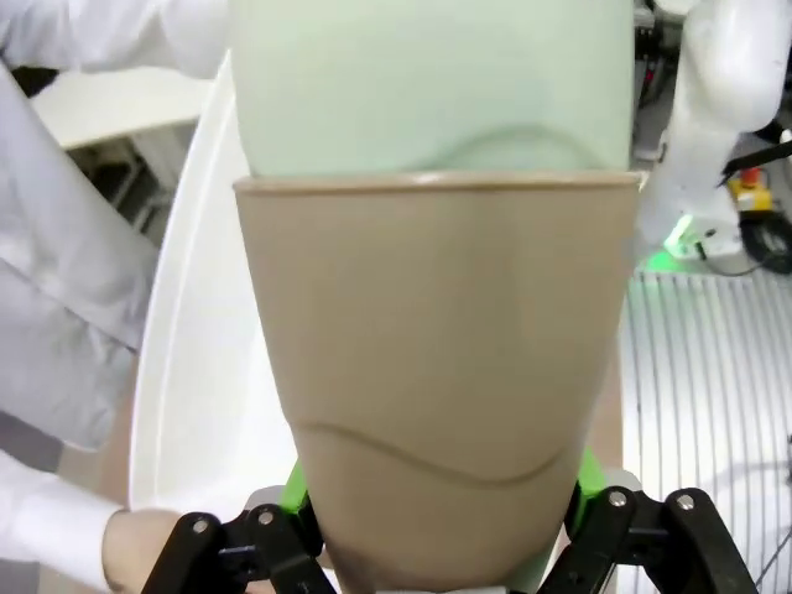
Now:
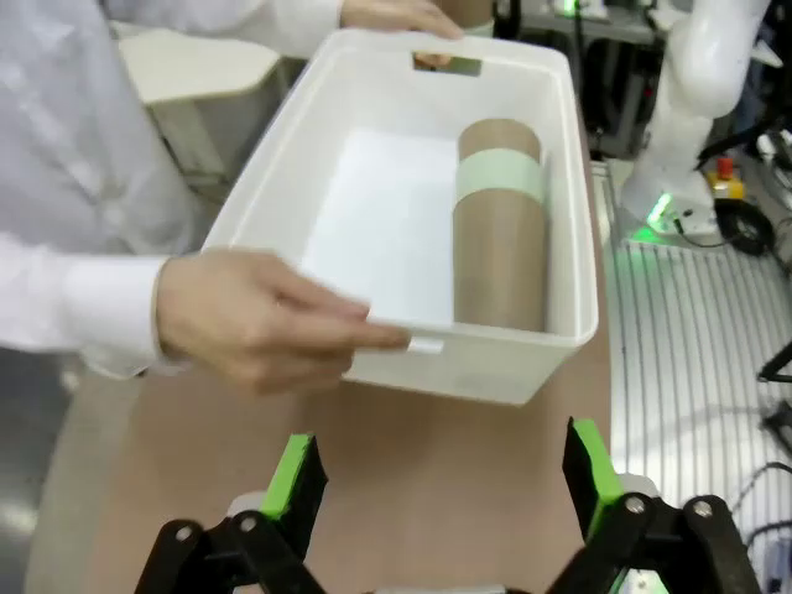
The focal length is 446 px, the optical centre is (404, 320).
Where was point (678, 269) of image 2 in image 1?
[700, 300]
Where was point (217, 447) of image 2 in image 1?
hidden
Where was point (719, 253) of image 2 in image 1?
[746, 277]
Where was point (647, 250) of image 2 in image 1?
[665, 280]
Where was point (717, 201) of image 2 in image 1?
[741, 214]
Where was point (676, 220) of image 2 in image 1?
[697, 244]
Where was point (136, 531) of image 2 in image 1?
out of view
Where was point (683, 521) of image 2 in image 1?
on the gripper
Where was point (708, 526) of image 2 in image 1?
on the gripper
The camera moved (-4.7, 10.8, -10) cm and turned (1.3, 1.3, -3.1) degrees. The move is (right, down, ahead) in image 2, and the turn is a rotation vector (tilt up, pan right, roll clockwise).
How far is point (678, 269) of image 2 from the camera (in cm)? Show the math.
Match in image 1: (700, 300)
Lens distortion: too large to triangulate
Depth ~ 75.1 cm
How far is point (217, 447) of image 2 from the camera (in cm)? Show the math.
Match in image 1: hidden, so can't triangulate
Depth ~ 49.2 cm
